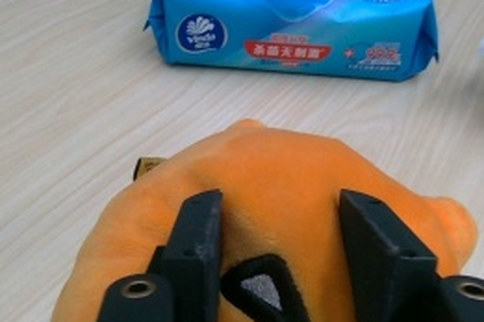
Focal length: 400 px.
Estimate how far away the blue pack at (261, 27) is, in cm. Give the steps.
Physical span ≈ 19.9 cm
Endpoints: (151, 27), (434, 27)
Apparent span = 434 - 151 = 283 px
Depth = focal length × physical span / apparent span = 400 × 19.9 / 283 = 28.1 cm
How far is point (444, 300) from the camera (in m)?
0.07
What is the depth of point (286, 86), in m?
0.30
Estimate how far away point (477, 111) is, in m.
0.29
